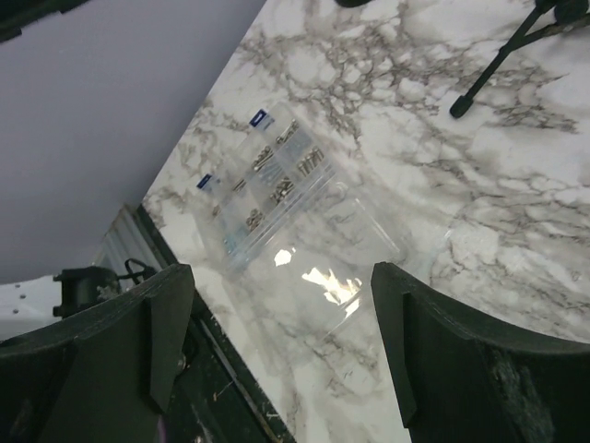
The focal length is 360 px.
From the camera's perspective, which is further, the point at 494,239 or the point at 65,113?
the point at 65,113

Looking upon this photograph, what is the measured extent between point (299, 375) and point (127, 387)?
1.029 feet

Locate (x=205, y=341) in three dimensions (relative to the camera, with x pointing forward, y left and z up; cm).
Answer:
(47.7, 12.2, -15.6)

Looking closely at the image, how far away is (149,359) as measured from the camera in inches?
4.07

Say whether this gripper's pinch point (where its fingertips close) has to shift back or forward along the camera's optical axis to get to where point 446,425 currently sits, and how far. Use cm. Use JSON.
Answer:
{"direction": "back", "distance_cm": 7.2}

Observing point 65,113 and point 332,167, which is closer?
point 332,167

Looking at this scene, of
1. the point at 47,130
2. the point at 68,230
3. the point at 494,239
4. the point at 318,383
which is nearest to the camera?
the point at 494,239

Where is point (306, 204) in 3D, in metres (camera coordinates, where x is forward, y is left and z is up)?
(0.438, -0.011, 0.023)

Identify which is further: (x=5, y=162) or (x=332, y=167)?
(x=5, y=162)

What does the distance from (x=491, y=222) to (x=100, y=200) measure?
667 mm

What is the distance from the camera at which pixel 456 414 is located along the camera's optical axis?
72 mm

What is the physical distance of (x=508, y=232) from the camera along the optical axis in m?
0.300

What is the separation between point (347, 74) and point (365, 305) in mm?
295

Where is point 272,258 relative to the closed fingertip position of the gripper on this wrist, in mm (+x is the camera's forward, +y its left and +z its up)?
(299, 25, -24)

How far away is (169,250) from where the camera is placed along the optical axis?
0.587m

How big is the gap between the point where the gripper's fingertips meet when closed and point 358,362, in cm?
23.4

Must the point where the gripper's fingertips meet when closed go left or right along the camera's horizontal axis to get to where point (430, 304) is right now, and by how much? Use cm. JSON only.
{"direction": "right", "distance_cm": 4.1}

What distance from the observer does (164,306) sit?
0.376 ft

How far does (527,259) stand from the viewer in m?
0.286

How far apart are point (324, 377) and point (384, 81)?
0.337 meters

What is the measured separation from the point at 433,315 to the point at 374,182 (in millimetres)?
317

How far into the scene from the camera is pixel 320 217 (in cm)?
42.2

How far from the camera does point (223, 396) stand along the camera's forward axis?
0.431 meters

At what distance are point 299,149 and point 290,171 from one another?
0.104ft

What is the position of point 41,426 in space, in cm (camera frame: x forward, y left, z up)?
(6.3, 4.5, -3.6)

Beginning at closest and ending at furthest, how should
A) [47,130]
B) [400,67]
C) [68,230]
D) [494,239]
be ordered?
[494,239]
[400,67]
[47,130]
[68,230]

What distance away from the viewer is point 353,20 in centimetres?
48.9
